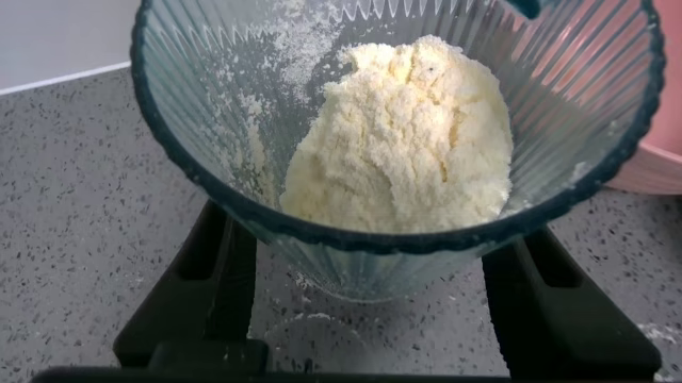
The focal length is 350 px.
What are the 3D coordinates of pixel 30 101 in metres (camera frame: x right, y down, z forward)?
(-0.224, -0.065, 0.251)

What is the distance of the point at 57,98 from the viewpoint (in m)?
0.252

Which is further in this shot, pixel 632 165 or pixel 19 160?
pixel 19 160

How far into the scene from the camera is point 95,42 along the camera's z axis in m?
0.243

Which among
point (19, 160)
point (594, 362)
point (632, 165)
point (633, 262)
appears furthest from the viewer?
point (19, 160)

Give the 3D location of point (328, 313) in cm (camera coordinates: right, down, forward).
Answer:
(-0.3, 6.6, 18.3)

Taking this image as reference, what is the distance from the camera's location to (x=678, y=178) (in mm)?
146

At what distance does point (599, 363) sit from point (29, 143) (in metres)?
0.320

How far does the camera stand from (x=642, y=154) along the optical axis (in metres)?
0.140

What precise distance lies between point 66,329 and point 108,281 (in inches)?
1.18

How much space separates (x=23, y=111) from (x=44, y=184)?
7.0 centimetres

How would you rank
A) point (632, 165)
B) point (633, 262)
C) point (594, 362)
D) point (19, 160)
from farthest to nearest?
point (19, 160) → point (633, 262) → point (632, 165) → point (594, 362)

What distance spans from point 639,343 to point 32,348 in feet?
0.834

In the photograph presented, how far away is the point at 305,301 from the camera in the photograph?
0.609ft

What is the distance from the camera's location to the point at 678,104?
200 mm

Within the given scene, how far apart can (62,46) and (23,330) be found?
18.7 centimetres

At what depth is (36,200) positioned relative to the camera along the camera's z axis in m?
0.217

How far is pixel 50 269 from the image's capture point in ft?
0.650

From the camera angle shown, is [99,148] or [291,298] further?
[99,148]

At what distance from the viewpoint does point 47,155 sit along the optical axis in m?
0.231

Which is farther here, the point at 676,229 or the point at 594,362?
the point at 676,229

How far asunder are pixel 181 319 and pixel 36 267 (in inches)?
7.51

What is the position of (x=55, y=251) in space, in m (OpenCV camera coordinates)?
(-0.166, 0.037, 0.203)
